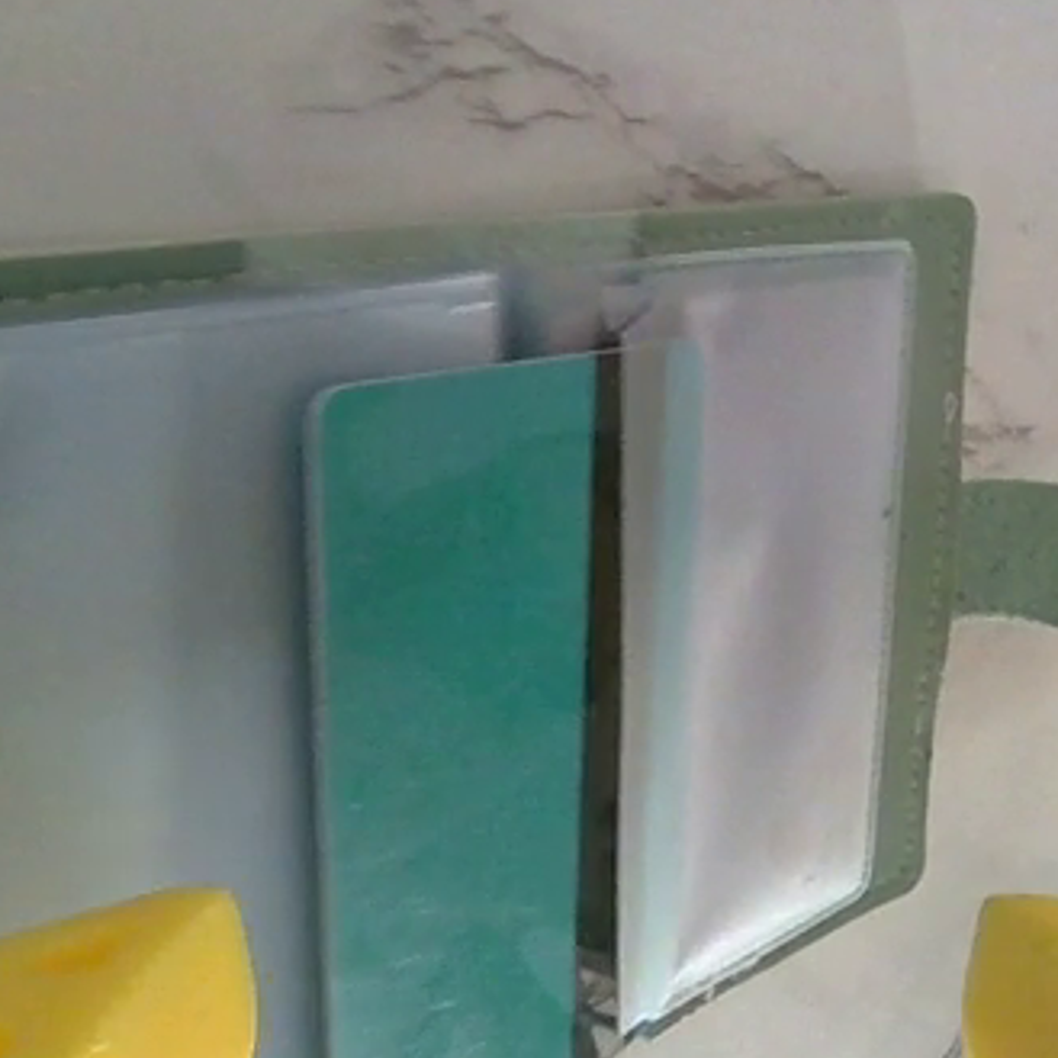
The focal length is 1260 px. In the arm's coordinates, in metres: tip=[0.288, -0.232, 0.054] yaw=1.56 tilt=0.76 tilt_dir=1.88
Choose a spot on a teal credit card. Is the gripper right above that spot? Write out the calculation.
Teal credit card: pixel (448, 802)
Going straight down, the gripper lands at: (406, 821)
Offset right in the image ≈ 0.005 m
Offset up in the image ≈ 0.000 m
Image right, in the arm's axes = (cos(yaw), sin(yaw)) = (cos(1.56), sin(1.56)) = (0.011, 1.000)
Image up, in the arm's axes = (-sin(yaw), cos(yaw)) = (-1.000, 0.011)
Move = offset right × image right + offset up × image up = 0.005 × (0.011, 1.000) + 0.000 × (-1.000, 0.011) = (0.000, 0.005) m
Target = tip + move = (0.288, -0.232) + (0.000, 0.005) = (0.288, -0.227) m
Length of the move = √(0.000² + 0.005²) = 0.005 m
Lined up (within 0.02 m)? 0.005 < 0.02, so yes
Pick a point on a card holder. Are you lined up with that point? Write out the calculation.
Card holder: pixel (940, 416)
Going straight down, the gripper lands at: (406, 821)
Offset right in the image ≈ 0.096 m
Offset up in the image ≈ 0.025 m
Image right, in the arm's axes = (cos(yaw), sin(yaw)) = (cos(1.56), sin(1.56)) = (0.011, 1.000)
Image up, in the arm's axes = (-sin(yaw), cos(yaw)) = (-1.000, 0.011)
Move = offset right × image right + offset up × image up = 0.096 × (0.011, 1.000) + 0.025 × (-1.000, 0.011) = (-0.024, 0.096) m
Target = tip + move = (0.288, -0.232) + (-0.024, 0.096) = (0.264, -0.136) m
Length of the move = √((-0.024)² + 0.096²) = 0.099 m
Lined up (within 0.02 m)? 0.099 ≥ 0.02, so no
